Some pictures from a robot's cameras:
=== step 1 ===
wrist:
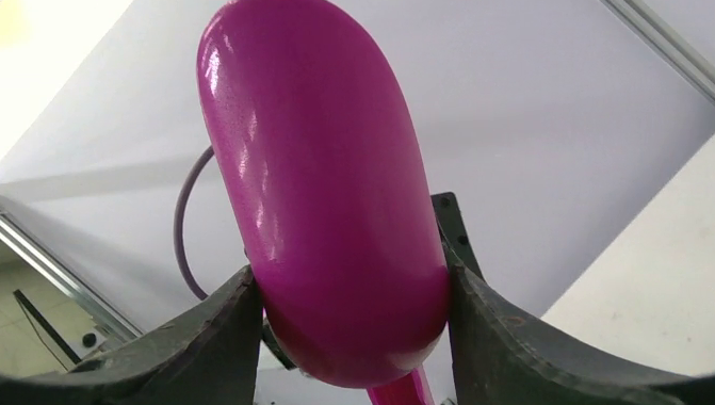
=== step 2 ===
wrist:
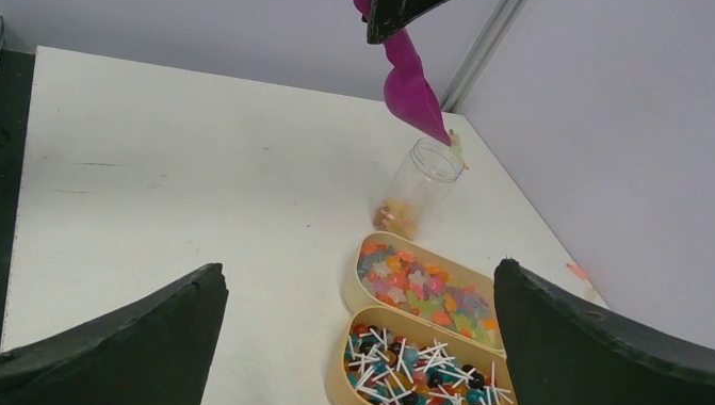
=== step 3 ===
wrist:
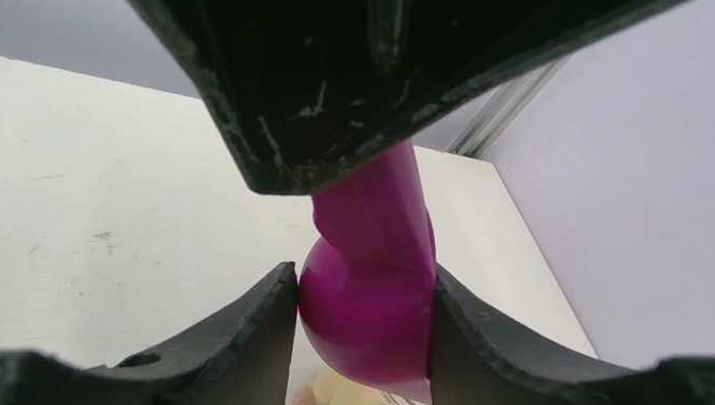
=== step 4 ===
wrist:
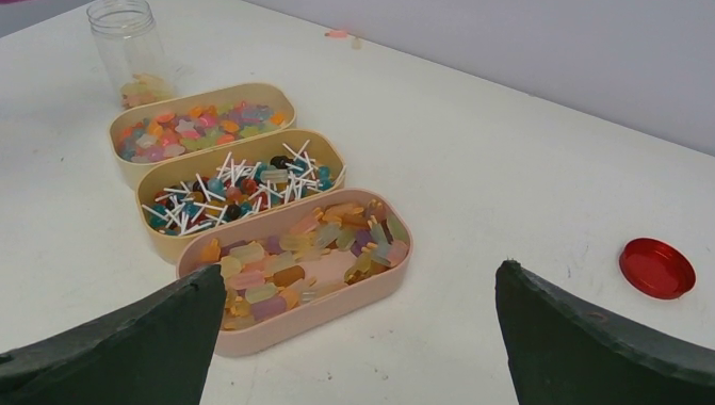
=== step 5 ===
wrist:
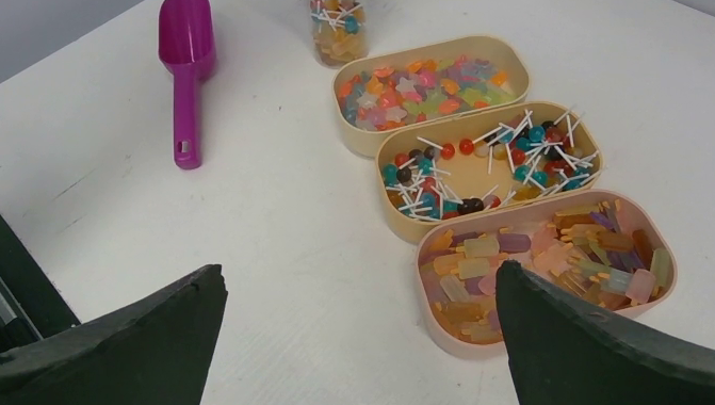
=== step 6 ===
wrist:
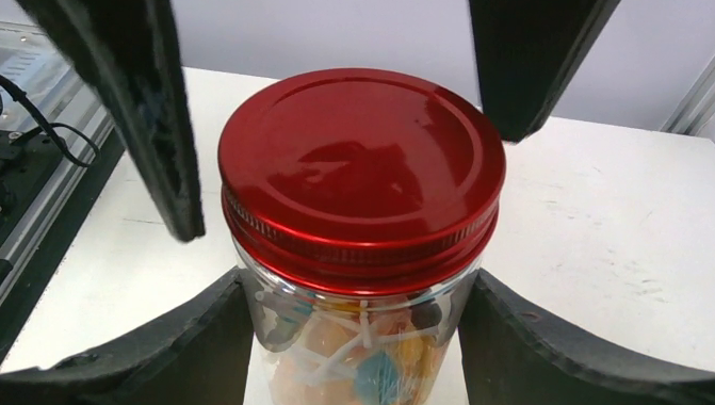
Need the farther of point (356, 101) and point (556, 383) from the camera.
point (356, 101)
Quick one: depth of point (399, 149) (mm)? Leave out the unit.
99
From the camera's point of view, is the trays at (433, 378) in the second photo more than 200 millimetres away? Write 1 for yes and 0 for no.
1
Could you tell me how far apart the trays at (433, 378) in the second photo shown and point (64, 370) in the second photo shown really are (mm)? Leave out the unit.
401
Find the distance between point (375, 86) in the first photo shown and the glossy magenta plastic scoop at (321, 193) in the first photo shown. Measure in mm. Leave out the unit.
31
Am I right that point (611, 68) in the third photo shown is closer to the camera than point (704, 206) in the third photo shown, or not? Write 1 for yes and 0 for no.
0
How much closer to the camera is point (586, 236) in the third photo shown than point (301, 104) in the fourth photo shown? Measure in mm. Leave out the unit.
100
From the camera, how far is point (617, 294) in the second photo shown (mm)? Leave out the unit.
645
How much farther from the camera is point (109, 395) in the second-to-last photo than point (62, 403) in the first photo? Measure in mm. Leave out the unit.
35
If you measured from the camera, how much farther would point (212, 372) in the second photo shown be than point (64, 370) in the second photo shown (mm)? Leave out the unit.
298
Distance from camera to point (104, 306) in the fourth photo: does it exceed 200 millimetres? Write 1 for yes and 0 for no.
1
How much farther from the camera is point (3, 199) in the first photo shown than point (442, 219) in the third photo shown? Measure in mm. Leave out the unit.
358
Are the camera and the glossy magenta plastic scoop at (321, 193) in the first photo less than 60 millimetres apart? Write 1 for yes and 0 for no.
0
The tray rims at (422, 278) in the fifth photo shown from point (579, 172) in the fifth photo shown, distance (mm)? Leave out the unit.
169
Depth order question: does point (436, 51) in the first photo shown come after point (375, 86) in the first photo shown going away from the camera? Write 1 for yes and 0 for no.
1
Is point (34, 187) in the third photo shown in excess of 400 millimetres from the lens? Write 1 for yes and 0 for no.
0
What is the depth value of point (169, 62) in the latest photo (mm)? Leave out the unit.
67
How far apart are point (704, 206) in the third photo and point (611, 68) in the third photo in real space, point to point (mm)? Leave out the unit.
180
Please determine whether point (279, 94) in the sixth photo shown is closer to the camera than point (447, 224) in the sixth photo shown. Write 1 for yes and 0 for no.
0
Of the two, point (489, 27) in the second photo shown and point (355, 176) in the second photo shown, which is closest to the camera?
point (355, 176) in the second photo shown
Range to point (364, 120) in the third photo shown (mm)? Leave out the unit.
59
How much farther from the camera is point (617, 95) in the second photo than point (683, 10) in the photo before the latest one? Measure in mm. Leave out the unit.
115
